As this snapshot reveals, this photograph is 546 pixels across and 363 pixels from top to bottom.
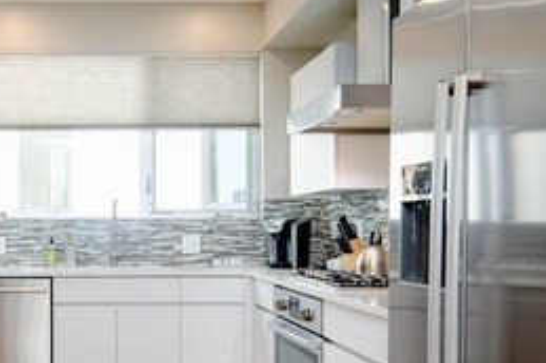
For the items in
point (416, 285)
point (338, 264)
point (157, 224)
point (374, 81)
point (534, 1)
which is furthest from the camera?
point (157, 224)

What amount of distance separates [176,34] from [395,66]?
11.1 ft

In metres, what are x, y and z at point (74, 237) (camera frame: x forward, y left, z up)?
(5.26, 1.35, -0.38)

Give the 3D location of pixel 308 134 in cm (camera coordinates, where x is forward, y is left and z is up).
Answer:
(460, -19, 27)

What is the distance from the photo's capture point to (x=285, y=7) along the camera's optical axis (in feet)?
16.0

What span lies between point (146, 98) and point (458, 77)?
384 centimetres

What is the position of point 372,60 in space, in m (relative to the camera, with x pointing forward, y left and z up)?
(3.64, -0.42, 0.54)

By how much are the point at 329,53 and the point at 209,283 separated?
1540 millimetres

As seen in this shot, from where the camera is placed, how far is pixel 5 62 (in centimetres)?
523

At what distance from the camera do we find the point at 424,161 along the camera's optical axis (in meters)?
2.07

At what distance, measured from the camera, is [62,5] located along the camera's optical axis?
531 cm

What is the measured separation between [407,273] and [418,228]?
5.2 inches

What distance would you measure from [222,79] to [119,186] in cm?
104

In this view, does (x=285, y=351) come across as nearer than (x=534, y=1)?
No

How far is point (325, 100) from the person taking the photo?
3.64 metres

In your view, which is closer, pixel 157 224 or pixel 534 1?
pixel 534 1

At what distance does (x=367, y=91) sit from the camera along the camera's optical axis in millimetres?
3463

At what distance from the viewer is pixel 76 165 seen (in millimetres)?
5353

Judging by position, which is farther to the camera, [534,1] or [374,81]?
[374,81]

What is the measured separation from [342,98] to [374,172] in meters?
0.85

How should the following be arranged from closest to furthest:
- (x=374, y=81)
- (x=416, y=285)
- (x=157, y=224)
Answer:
(x=416, y=285) < (x=374, y=81) < (x=157, y=224)

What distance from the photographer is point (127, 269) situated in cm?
463

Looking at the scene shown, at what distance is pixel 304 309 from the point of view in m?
3.56
